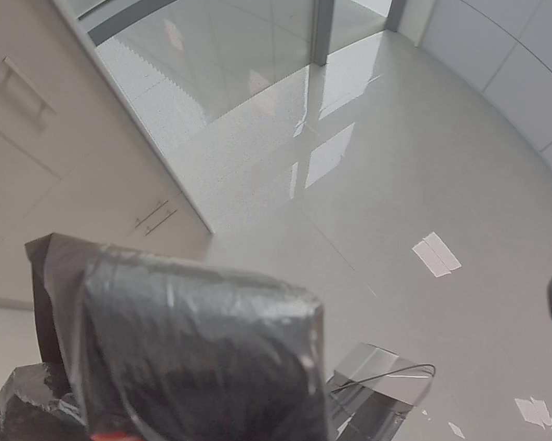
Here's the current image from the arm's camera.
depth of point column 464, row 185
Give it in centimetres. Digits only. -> 141.2
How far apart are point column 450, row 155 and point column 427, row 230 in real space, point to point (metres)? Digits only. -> 0.553
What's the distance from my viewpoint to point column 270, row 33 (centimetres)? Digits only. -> 134.0
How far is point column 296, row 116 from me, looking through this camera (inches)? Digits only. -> 62.3
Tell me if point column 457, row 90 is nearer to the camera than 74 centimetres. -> no
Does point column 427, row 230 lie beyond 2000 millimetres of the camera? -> no
